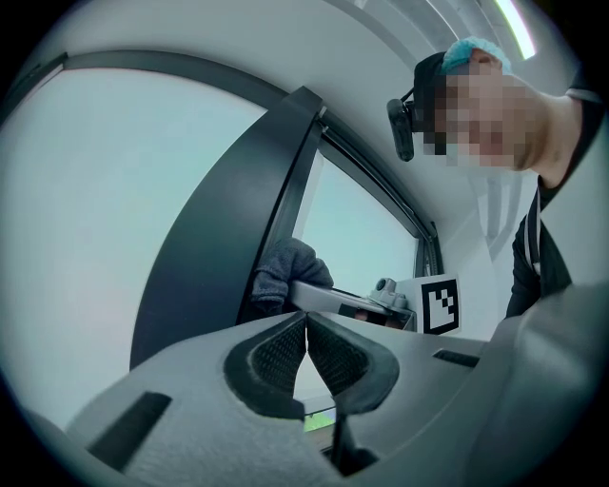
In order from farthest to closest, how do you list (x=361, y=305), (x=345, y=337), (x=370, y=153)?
(x=370, y=153) → (x=361, y=305) → (x=345, y=337)

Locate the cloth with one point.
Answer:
[286,277]

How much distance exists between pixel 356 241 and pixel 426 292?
0.362 meters

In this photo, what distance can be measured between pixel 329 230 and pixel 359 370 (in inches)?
15.02

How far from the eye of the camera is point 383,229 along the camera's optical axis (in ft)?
1.781

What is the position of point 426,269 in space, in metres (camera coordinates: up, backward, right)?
(-0.146, -0.601, 0.638)

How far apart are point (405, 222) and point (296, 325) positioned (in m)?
0.697

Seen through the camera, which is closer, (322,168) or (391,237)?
(322,168)

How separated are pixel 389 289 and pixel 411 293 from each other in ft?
0.147

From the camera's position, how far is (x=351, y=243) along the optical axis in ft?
1.489

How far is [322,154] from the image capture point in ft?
1.330

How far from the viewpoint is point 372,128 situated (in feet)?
1.219

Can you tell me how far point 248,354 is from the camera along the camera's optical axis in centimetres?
5.1

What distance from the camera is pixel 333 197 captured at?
0.435 metres

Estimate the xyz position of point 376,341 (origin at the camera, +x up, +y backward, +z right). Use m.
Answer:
(-0.050, -0.058, 0.036)

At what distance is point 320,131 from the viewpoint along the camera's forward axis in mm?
326

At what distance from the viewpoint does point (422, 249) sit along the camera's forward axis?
2.106 ft

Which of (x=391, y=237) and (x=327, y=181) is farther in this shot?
(x=391, y=237)
